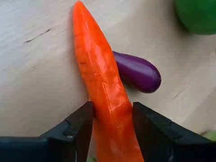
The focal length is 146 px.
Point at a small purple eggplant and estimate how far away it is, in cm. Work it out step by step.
Pixel: (138, 71)
Edge pixels: (127, 83), (142, 58)
Apparent size = sqrt((142 - 127)^2 + (83 - 58)^2) = 29 px
True size ≈ 2.6 cm
Distance = focal length * true size / apparent size = 146 * 2.6 / 29 = 13.1 cm
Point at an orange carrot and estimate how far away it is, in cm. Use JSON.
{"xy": [102, 77], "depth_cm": 10.5}
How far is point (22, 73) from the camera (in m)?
0.103
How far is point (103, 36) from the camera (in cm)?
11.4
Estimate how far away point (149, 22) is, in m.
0.148
